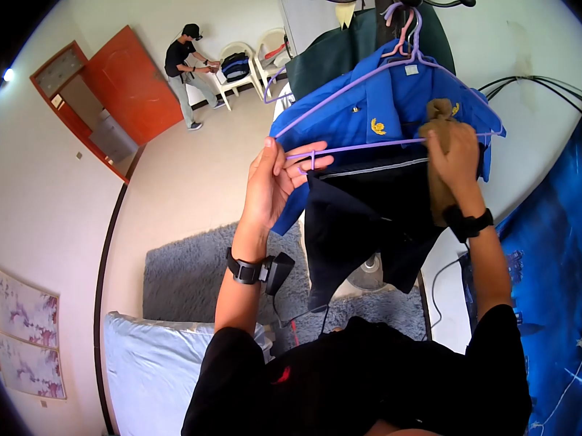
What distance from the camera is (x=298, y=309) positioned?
134.2 centimetres

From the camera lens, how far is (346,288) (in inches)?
52.73

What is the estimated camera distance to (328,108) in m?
0.293

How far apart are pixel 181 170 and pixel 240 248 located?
2532 millimetres

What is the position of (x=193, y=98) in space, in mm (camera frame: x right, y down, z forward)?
(-1381, -1664, 2577)

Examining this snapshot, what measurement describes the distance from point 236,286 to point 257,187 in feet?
0.507

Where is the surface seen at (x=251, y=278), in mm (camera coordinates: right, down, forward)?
(-59, 88, 320)

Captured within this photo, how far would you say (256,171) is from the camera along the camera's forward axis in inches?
10.87

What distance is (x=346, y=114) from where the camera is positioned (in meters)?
0.313

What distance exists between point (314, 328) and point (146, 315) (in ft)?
5.343

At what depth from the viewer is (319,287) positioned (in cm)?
68.7

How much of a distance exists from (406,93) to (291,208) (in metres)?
0.309

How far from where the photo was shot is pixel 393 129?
0.299 m

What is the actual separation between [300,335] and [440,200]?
1216mm

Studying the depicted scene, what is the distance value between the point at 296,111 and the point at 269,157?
0.111 m

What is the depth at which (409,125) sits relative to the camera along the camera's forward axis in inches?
13.59

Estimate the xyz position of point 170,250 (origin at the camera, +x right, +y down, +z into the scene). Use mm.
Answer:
(-1128, 286, 1865)

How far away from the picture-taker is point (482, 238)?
258 millimetres
